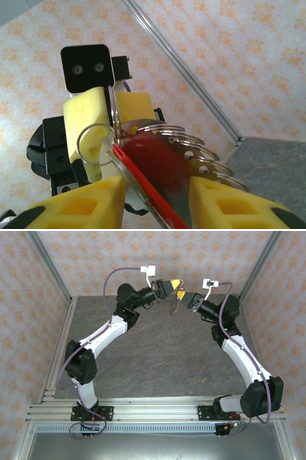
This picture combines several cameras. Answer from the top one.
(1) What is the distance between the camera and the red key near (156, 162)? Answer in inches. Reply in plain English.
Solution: In this image, the depth of the red key near (156, 162) is roughly 3.6 inches.
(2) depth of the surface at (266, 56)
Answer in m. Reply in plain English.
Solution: Looking through the camera, the surface at (266, 56) is about 0.513 meters away.
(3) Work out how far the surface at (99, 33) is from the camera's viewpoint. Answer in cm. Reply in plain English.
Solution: The z-distance from the camera to the surface at (99, 33) is 77.8 centimeters.
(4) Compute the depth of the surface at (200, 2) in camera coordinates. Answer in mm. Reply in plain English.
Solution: The surface at (200, 2) is at a depth of 552 millimeters.
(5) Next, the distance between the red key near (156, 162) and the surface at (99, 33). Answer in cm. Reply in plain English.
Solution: A straight line from the red key near (156, 162) to the surface at (99, 33) would be 79.4 centimeters long.
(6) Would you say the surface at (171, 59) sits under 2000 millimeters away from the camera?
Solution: yes
